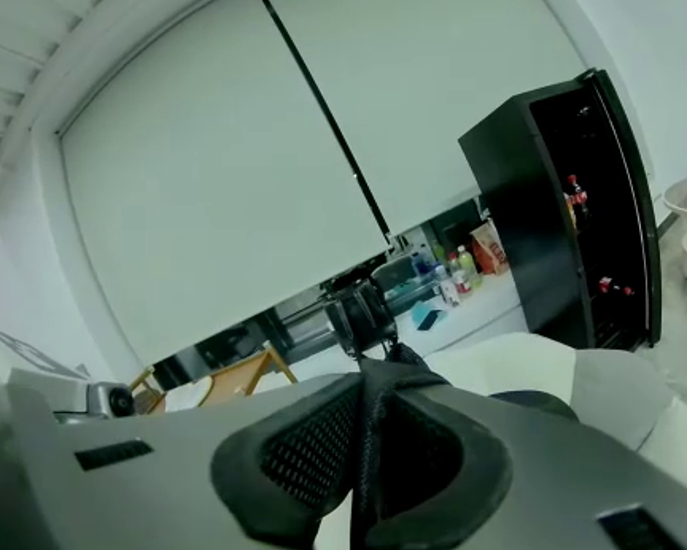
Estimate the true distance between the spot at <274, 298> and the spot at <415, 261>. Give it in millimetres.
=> 846 millimeters
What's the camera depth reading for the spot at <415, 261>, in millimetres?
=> 1431 millimeters
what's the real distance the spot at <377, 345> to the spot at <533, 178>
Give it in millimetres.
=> 855 millimeters
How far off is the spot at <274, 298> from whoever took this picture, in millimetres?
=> 1145 millimeters
